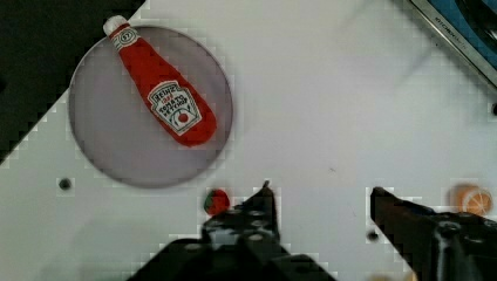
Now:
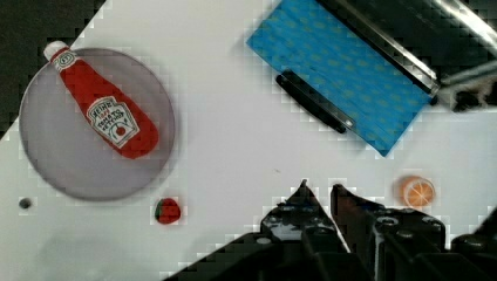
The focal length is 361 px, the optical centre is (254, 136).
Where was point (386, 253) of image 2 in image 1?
on the gripper
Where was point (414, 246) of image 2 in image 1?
on the gripper
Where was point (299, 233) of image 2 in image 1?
on the gripper
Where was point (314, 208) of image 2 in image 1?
on the gripper
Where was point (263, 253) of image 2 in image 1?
on the gripper
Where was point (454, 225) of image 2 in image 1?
hidden
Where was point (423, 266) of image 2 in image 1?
on the gripper
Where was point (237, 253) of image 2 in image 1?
on the gripper
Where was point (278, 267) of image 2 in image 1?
on the gripper
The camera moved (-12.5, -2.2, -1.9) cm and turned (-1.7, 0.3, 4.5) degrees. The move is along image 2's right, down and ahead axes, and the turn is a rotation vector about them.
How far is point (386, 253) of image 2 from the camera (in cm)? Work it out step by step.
Match in image 1: it moves with the camera, so can't triangulate
Estimated depth: about 12.2 cm
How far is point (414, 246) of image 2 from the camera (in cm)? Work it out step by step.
Match in image 1: it moves with the camera, so can't triangulate
Estimated depth: about 10.7 cm
